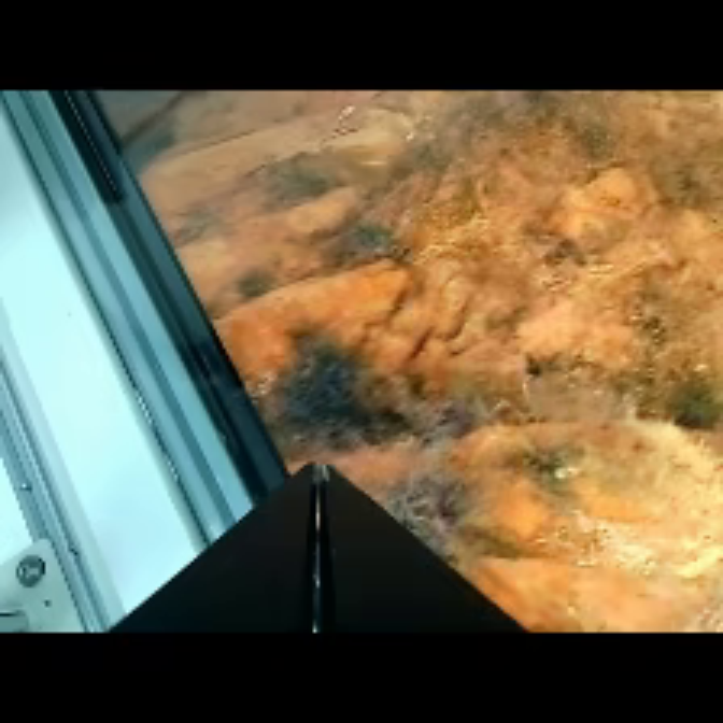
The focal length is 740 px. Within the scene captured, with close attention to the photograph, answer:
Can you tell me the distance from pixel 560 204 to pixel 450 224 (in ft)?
0.22

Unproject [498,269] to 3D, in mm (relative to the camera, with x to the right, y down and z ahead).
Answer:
(115, -82, 458)

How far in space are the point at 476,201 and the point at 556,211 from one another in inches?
1.98

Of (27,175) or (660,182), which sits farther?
(27,175)

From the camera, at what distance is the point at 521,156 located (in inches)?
18.49

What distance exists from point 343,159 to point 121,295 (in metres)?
0.20

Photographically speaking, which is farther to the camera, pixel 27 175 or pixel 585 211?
pixel 27 175

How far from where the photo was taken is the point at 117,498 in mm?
523

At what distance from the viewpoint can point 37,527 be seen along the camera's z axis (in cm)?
53.6

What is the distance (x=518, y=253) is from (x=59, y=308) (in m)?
0.35

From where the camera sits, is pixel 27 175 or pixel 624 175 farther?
pixel 27 175

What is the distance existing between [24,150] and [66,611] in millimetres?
395

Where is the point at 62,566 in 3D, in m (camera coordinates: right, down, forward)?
(-0.176, 0.116, 0.520)

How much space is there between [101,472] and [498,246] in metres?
0.31

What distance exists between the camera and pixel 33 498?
1.786 feet

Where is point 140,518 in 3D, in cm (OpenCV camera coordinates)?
(-12.0, 8.1, 51.3)

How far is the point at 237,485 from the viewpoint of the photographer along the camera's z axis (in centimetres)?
49.5

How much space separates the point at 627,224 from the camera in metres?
0.44

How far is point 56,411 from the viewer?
0.56 m

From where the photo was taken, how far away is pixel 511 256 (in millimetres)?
457

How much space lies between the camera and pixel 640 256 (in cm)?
43.5
